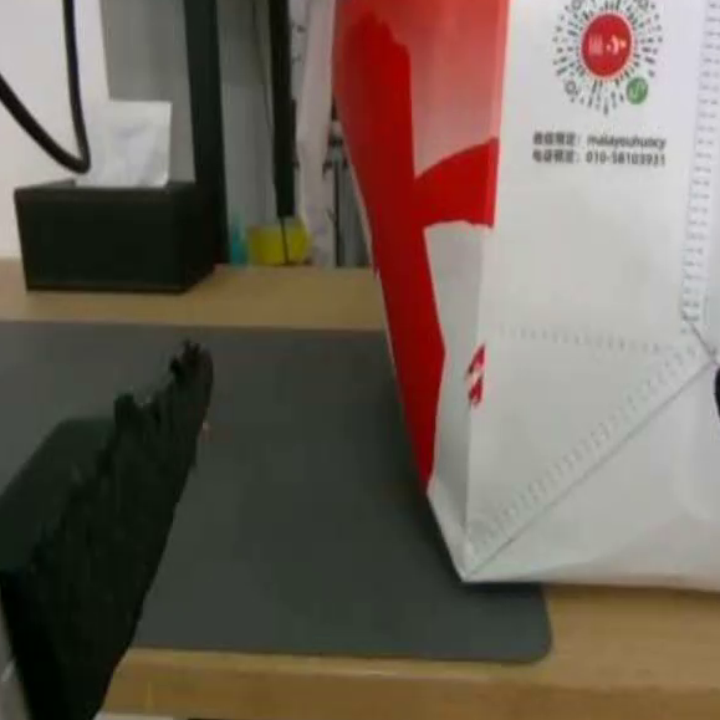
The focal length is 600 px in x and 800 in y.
would the small round red logo be more than 1 centimetre across
Reply YES or NO.
Answer:
YES
